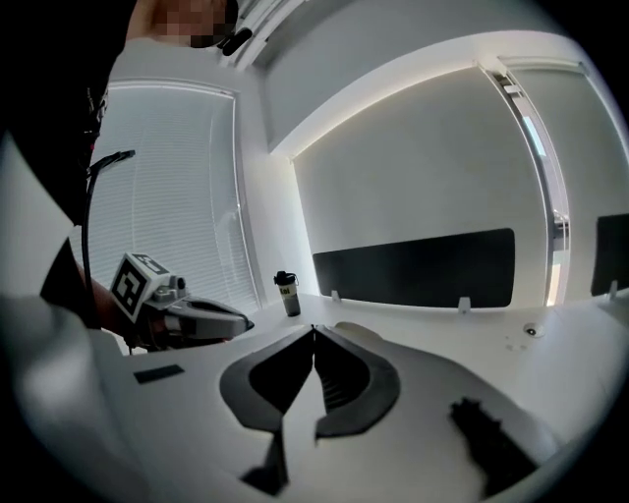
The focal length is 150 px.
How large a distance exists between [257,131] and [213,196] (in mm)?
660

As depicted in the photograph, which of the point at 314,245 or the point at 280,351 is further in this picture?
the point at 314,245

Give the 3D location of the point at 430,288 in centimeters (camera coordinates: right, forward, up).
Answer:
(39.1, 42.0, -12.9)

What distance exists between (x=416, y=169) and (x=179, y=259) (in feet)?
3.942

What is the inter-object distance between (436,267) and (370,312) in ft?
0.975

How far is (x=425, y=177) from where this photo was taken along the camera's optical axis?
0.527m

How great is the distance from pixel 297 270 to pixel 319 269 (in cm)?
29.7

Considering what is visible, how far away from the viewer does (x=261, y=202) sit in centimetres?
90.5

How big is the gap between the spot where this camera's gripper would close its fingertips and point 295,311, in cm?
60.2

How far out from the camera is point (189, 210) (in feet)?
2.080

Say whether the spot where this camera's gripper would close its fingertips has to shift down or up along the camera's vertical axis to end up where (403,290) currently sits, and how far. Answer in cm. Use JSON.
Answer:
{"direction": "down", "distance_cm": 9.5}

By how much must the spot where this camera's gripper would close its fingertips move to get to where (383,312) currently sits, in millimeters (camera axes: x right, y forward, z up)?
(270, 409, -188)

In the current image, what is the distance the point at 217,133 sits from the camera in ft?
2.441

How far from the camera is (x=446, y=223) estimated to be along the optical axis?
50.0cm

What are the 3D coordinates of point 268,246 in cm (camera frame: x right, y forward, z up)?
(-29.1, 90.7, 2.6)

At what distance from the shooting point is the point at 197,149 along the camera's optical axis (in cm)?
65.8

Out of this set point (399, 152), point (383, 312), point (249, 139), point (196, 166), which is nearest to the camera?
point (383, 312)

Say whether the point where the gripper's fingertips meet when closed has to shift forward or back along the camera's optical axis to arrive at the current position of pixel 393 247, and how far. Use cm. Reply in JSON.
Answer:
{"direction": "forward", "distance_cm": 38.6}

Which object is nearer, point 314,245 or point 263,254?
point 263,254

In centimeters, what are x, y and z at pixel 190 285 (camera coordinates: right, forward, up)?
(-62.5, 60.3, -17.6)

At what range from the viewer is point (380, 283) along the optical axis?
55.0 centimetres

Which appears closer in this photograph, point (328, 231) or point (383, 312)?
point (383, 312)

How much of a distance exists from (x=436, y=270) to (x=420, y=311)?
0.162 meters

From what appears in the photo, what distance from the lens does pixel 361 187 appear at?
74.2 centimetres

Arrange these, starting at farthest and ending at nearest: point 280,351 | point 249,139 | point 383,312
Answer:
point 249,139, point 383,312, point 280,351

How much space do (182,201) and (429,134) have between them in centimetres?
125.6

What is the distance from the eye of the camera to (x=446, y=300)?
1.263 ft
